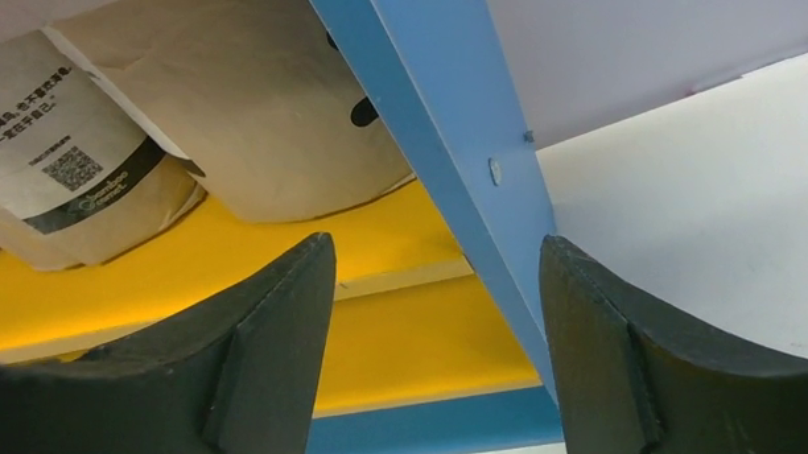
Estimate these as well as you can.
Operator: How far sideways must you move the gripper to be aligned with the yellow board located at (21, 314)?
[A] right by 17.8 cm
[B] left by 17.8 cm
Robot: B
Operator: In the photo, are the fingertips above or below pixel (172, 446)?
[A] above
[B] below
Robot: A
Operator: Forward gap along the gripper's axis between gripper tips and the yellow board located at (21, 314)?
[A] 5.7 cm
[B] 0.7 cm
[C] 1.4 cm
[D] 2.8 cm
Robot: D
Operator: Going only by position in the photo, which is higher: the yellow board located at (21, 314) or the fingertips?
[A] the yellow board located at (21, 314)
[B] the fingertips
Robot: B
